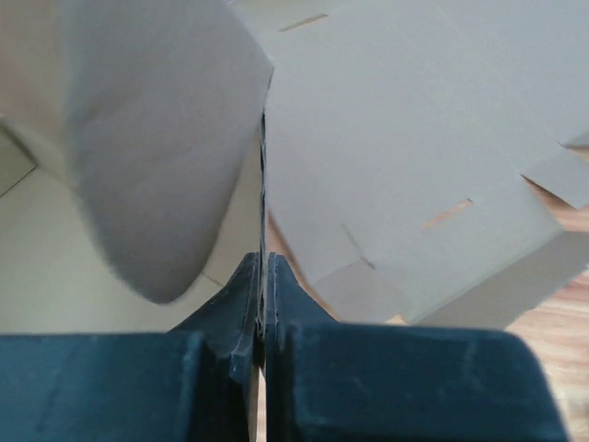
**Tell me which of the surface at column 266, row 309 and the surface at column 507, row 157 sits nearer to the lens. Answer in JSON.**
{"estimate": "surface at column 266, row 309"}

**Tell me the distance between the surface at column 51, row 218 and the surface at column 266, row 309. [cm] Answer in JSON.**
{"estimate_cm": 31.1}

**Need depth of the surface at column 294, row 154 from the camera. [cm] Answer in JSON.**
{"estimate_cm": 37.6}

**Where along the depth axis is the surface at column 467, row 118, counting from the camera, in cm? Answer in JSON.**
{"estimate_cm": 41.4}

